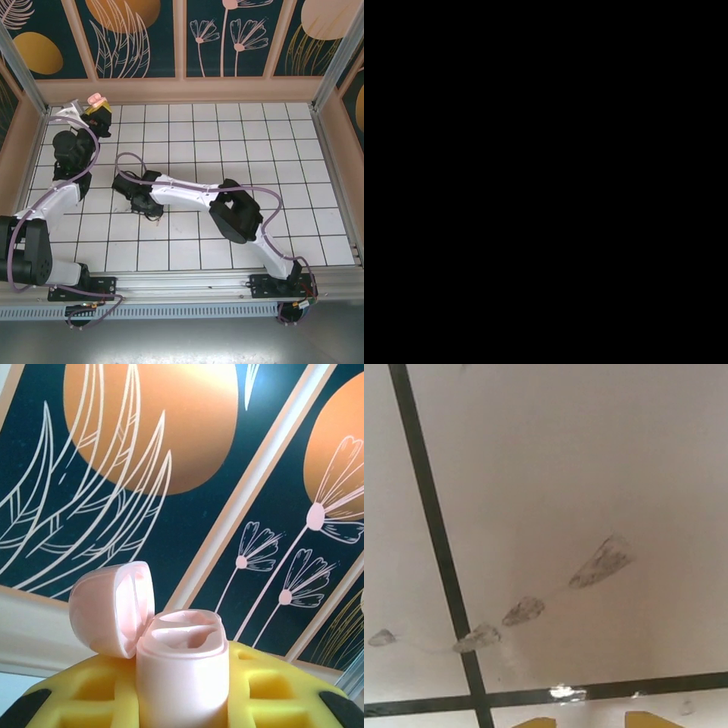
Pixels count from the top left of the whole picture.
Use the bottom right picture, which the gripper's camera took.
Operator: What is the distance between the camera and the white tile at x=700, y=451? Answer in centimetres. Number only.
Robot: 9.2
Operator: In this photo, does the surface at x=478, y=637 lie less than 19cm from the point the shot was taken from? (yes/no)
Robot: yes
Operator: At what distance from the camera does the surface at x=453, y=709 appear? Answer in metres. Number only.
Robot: 0.117
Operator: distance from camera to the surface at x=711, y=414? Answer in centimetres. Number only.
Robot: 9.0
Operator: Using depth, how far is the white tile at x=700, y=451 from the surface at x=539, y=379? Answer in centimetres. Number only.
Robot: 3.5
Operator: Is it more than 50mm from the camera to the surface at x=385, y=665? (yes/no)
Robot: yes
